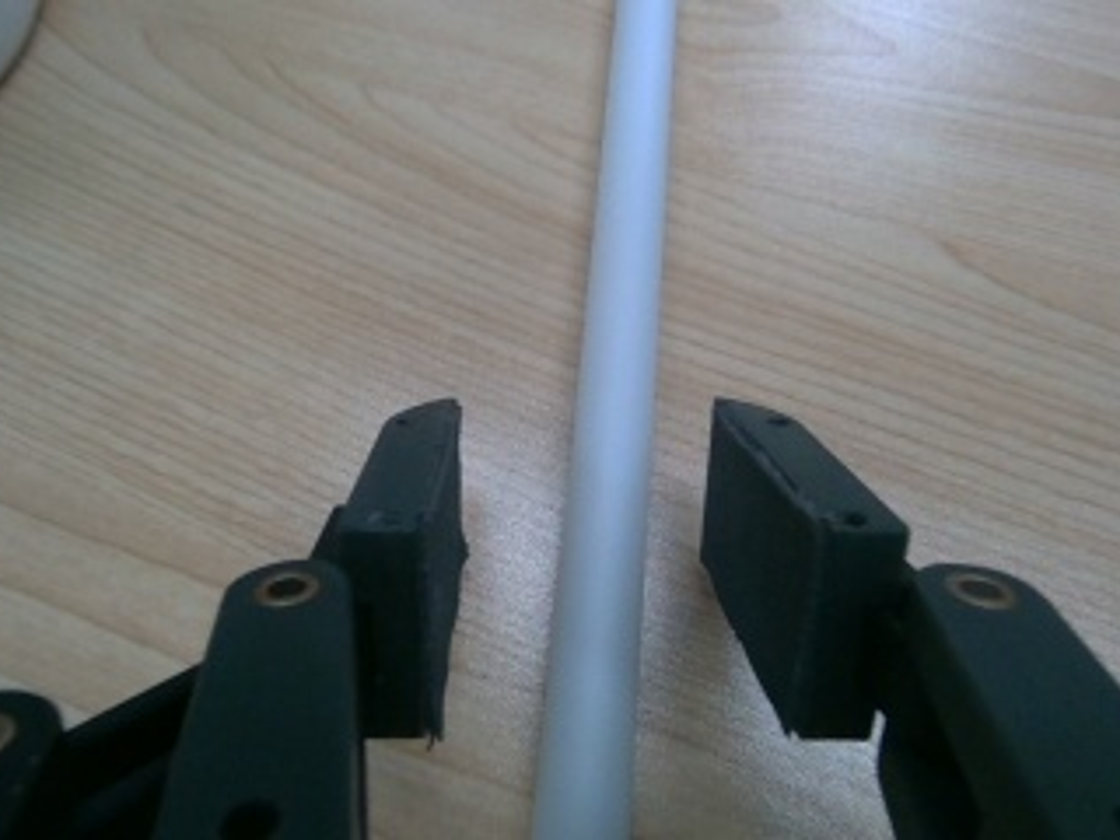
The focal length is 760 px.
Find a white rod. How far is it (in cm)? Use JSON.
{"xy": [586, 764], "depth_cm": 9.4}
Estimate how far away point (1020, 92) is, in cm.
15.5
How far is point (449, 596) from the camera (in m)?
0.084
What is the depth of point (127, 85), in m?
0.160
